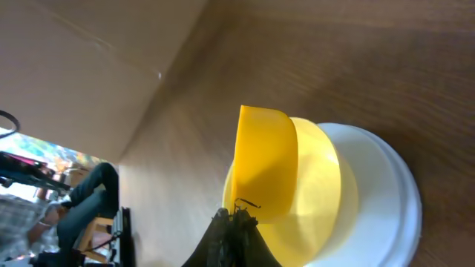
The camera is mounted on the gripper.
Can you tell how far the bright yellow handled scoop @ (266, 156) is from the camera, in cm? 12.2 centimeters
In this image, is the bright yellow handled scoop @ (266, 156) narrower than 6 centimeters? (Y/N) Y
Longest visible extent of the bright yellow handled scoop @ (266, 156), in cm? 5.9 centimeters
